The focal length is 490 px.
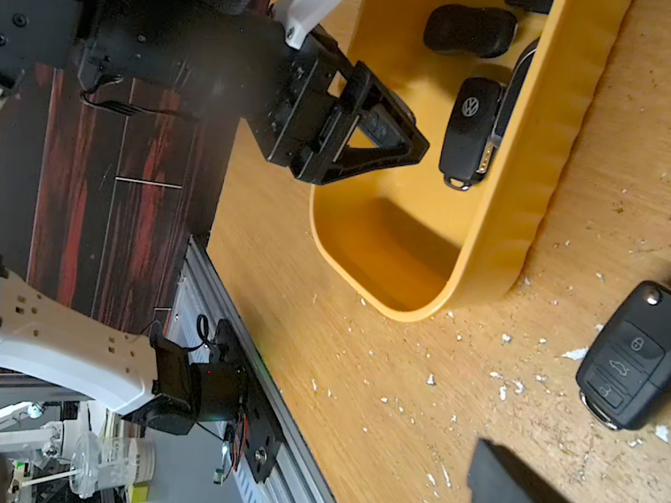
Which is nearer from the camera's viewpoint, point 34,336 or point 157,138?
point 34,336

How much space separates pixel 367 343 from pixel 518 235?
0.583 ft

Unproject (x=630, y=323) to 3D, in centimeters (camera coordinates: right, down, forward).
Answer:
(12.9, 2.8, 26.5)

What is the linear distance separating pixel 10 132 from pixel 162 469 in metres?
0.580

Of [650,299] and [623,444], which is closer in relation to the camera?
[650,299]

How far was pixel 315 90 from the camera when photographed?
25.8 centimetres

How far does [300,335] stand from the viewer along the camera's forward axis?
0.525 metres

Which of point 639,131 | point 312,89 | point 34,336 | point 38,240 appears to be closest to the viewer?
point 312,89

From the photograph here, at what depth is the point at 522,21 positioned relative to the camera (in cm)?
33.0

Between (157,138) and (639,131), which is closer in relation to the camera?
(639,131)

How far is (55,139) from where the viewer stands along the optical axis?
25.55 inches

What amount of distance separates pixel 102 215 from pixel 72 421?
15.13 inches

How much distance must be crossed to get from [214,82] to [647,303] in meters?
0.224

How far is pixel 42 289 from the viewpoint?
0.742 m

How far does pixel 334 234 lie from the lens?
39.8 centimetres

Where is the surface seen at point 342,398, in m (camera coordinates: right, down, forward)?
(0.000, 0.119, 0.463)

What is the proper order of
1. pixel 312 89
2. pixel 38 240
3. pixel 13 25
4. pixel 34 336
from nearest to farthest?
pixel 13 25 → pixel 312 89 → pixel 34 336 → pixel 38 240

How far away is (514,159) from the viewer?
26.3cm

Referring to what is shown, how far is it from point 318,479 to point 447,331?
20.7 centimetres

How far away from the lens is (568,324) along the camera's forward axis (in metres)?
0.306

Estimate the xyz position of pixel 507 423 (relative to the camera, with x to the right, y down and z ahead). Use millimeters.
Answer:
(96, 93, 333)

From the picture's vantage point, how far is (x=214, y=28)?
0.237 m

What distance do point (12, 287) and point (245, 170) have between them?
1.167 ft
